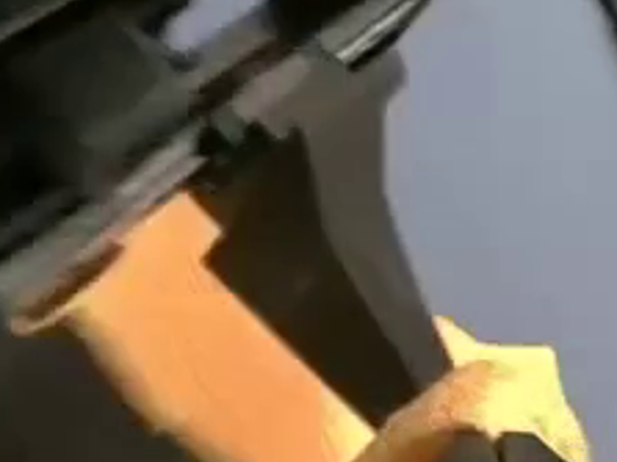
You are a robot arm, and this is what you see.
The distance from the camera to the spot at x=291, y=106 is 0.148 m.
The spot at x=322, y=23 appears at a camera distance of 0.164 m.
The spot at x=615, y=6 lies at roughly 0.656 m from the camera.
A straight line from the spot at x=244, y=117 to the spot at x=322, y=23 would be 0.028 m long.
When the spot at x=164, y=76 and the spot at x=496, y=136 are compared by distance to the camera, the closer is the spot at x=164, y=76.
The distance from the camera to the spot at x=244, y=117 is 0.148 m.
